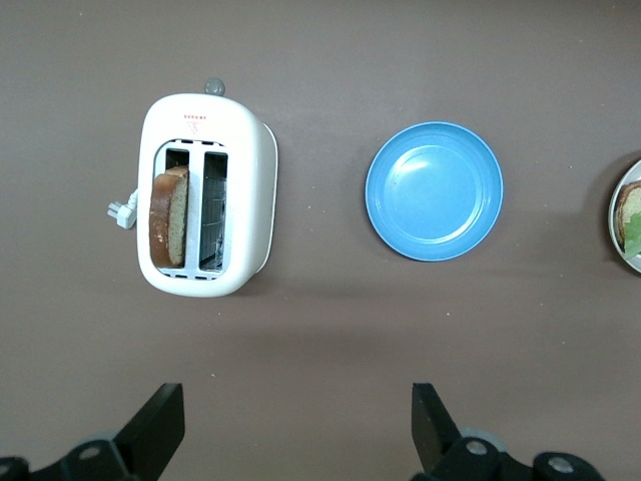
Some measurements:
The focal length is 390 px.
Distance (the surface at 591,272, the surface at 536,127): 23.8 centimetres.
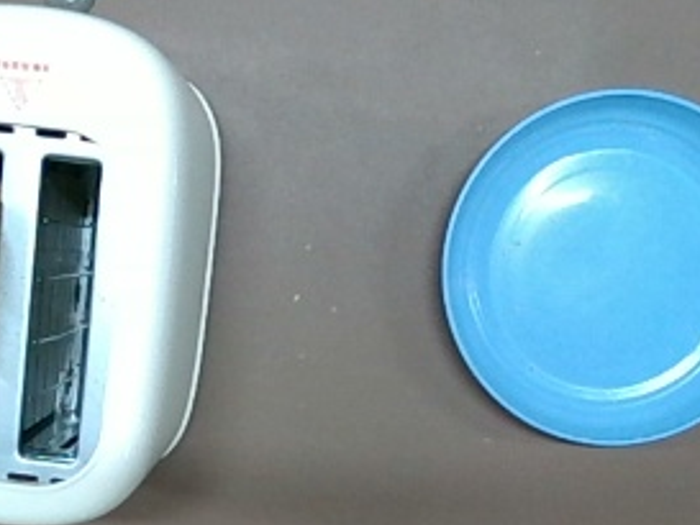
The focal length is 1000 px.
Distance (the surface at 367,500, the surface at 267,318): 12.3 centimetres.
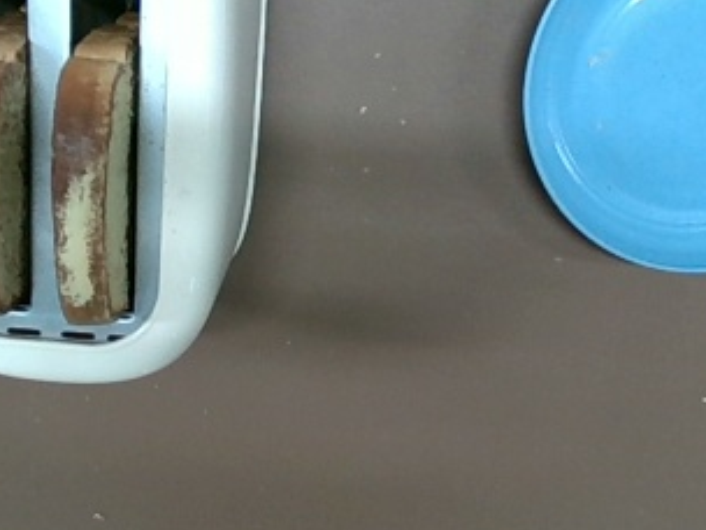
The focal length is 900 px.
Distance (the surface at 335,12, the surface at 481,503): 30.8 centimetres.
